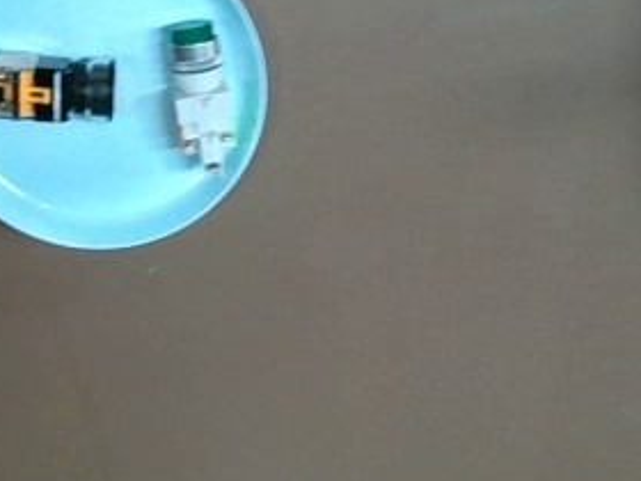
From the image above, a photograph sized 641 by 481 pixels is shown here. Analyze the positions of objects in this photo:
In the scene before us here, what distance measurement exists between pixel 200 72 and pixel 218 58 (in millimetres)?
13

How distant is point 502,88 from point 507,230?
91mm

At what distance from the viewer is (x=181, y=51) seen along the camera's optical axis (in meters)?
0.453

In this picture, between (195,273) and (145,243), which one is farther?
(195,273)

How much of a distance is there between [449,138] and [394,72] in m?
0.054

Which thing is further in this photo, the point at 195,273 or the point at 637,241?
the point at 637,241

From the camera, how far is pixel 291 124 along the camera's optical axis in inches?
20.19

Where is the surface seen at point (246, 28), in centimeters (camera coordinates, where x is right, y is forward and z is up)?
(-4.0, 47.1, 11.4)

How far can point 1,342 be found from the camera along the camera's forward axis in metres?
0.540

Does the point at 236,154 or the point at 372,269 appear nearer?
the point at 236,154

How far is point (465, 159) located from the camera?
54.3 cm

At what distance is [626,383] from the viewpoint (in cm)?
63.7

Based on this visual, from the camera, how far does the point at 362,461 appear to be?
63.0cm

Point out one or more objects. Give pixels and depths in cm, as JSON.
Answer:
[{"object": "light blue plate", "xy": [99, 211], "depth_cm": 50.8}, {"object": "orange switch", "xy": [49, 88], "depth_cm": 44.2}]

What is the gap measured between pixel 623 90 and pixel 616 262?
0.113 metres

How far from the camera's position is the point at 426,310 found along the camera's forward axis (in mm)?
584

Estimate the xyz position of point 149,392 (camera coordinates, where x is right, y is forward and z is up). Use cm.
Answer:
(-11.2, 57.6, -9.9)

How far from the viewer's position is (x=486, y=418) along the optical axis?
0.631 m
